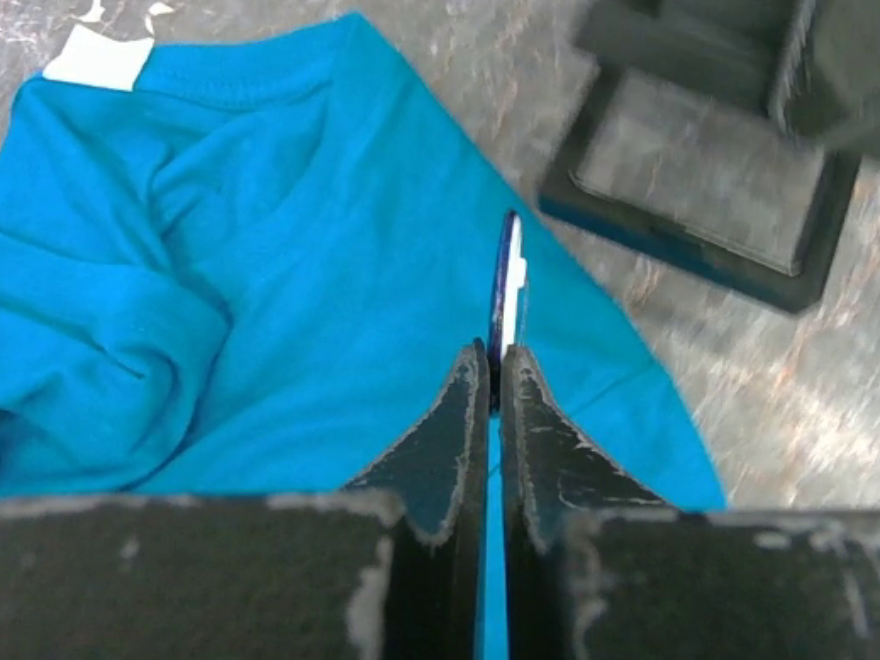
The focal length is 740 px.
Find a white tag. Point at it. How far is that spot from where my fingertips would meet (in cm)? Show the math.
Where the fingertips would meet: at (499, 365), depth ≈ 14.9 cm
White tag: at (99, 63), depth ≈ 22.6 cm
Forward = object depth - fingertip depth = 22.6 - 14.9 = 7.7 cm
Right of the fingertips ≈ -12.5 cm
Down from the fingertips ≈ -8.4 cm
Distance = √(forward² + right² + down²) = √(7.7² + (-12.5)² + (-8.4)²) = 16.9 cm
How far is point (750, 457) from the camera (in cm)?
20.3
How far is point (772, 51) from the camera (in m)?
0.13
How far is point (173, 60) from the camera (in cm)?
23.5
